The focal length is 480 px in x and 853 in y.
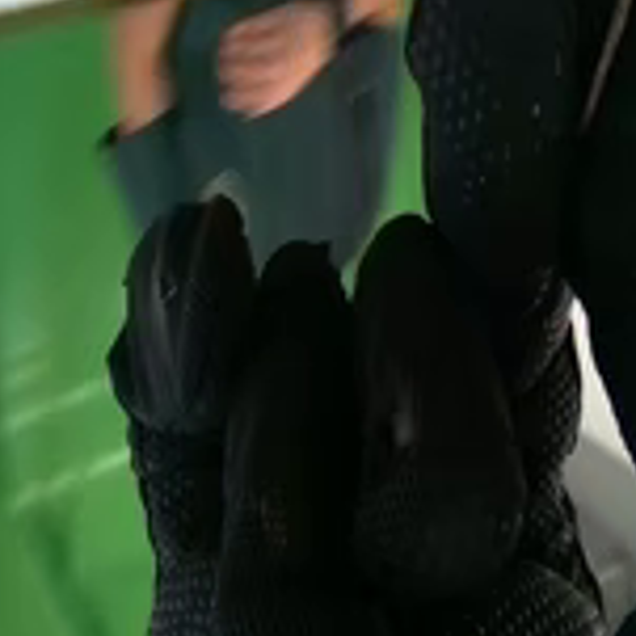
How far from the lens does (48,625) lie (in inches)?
53.80

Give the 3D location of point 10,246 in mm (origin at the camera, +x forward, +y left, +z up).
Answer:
(1249, 766, 103)

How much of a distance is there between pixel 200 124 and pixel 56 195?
2.069 feet

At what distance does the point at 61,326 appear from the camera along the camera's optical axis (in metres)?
1.304

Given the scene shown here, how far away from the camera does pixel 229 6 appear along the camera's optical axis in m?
0.778

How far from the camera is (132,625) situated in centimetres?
141.9

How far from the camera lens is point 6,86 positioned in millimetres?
1204

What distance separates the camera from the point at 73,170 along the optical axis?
1.254m

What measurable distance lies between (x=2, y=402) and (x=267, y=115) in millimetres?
908

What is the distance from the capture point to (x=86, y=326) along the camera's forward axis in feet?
4.336

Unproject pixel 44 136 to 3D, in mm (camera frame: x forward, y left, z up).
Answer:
(1232, 680, 256)

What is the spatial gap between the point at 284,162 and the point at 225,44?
15.8 cm

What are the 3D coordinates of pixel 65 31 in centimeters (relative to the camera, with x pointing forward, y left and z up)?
(121.6, 62.7, 40.3)

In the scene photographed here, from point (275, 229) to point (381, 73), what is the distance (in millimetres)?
273

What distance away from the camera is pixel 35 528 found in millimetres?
1339

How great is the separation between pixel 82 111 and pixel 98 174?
96mm

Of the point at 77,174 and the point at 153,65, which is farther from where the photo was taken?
the point at 77,174

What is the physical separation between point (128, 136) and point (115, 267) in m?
0.524

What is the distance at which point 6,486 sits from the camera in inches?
51.59
